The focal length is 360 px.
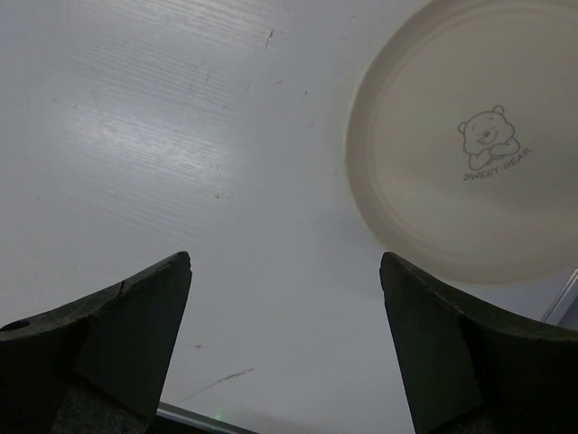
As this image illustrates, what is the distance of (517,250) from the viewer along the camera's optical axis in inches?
10.54

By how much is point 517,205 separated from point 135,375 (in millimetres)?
263

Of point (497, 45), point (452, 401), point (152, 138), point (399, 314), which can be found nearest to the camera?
point (452, 401)

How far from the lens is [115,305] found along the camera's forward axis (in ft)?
0.29

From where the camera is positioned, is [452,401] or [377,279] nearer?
[452,401]

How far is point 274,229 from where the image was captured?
28.5 centimetres

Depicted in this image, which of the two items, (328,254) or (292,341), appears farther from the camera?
(292,341)

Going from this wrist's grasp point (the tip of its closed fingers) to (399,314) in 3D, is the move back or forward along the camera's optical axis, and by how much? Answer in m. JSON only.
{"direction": "back", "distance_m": 0.029}

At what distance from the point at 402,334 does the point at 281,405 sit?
11.34 inches

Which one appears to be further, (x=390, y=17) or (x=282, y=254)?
(x=282, y=254)

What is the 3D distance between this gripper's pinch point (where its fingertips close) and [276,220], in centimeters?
13.4

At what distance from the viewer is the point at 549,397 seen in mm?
53

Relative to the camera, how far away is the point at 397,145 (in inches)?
9.77

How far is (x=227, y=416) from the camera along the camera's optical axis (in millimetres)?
373

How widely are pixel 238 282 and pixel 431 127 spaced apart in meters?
0.20

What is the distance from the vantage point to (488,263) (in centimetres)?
27.4

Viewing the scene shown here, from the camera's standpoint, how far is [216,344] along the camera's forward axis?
336 millimetres

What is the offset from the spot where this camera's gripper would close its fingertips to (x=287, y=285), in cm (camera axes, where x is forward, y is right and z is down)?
(15.4, -0.2, 4.1)

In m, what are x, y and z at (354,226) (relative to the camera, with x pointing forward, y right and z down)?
(0.277, 0.045, 0.009)

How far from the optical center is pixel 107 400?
0.09 meters

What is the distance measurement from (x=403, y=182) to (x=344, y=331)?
0.468ft

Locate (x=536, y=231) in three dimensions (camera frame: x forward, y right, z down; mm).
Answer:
(260, 178, 12)

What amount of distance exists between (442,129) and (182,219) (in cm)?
20.9

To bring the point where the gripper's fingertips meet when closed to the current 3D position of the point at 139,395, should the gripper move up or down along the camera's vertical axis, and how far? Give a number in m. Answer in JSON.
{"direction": "down", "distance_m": 0.033}

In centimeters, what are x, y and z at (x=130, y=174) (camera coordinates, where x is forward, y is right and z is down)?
(28.5, -13.4, -3.3)

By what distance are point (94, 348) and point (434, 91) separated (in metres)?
0.23

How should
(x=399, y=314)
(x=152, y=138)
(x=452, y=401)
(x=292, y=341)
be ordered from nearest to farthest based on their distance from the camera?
(x=452, y=401) → (x=399, y=314) → (x=152, y=138) → (x=292, y=341)
